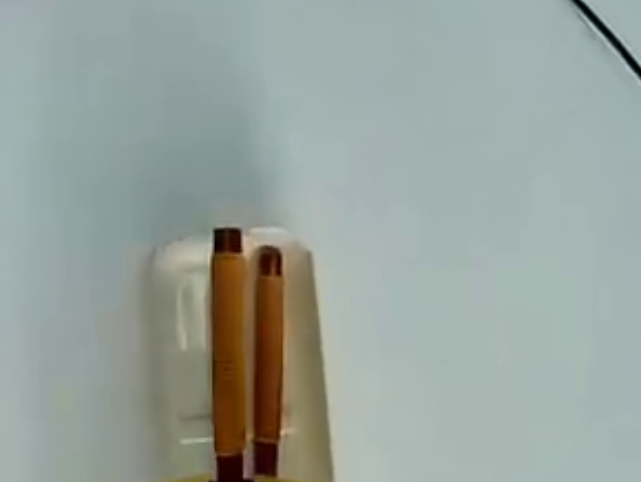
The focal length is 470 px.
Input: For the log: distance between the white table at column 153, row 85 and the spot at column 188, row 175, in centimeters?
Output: ~4.6 centimeters.
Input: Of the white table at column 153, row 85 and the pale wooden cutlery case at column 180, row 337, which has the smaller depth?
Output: The pale wooden cutlery case.
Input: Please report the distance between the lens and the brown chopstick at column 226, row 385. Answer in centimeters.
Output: ~11.3 centimeters.
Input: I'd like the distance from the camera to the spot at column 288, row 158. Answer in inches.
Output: ~7.2 inches.
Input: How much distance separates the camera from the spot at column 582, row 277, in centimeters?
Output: ~20.6 centimeters.
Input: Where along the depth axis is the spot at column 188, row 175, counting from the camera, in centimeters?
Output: ~16.9 centimeters.
